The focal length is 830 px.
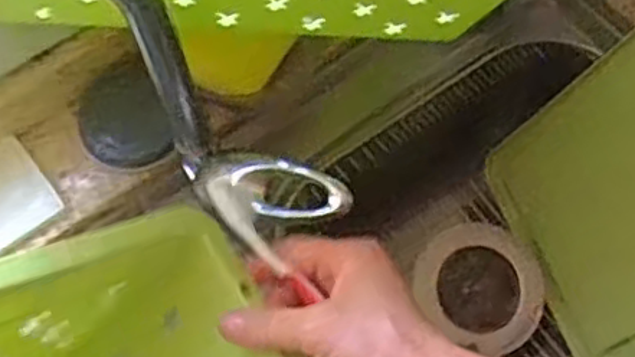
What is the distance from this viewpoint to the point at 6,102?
0.604 metres

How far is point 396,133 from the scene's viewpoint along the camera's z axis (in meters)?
0.677

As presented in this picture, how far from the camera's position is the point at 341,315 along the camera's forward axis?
416 mm

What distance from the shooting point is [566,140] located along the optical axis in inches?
27.92

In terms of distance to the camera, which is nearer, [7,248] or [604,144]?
[7,248]

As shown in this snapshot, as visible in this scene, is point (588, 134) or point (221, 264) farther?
point (588, 134)

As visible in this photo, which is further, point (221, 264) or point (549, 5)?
point (549, 5)

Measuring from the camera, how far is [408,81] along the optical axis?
673 mm

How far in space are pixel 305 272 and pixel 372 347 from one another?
0.247ft

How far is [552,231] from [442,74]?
171 mm

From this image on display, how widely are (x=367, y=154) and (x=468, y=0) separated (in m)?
0.210

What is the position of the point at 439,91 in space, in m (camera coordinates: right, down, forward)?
(0.103, -0.073, 0.693)

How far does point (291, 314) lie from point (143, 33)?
0.170 metres

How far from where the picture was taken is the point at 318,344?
16.55 inches

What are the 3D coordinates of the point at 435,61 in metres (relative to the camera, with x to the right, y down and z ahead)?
(0.096, -0.096, 0.675)

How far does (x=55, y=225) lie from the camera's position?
24.11 inches

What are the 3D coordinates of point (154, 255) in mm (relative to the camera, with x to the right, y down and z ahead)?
(-90, 43, 475)

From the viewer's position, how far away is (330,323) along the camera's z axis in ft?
1.368

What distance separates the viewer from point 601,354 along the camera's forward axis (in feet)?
2.228

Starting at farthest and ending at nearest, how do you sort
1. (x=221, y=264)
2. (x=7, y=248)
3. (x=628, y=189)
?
(x=628, y=189), (x=7, y=248), (x=221, y=264)

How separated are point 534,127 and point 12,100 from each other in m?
0.422

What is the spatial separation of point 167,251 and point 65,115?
0.693 ft

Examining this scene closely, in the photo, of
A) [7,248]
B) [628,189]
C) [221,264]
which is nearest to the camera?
[221,264]
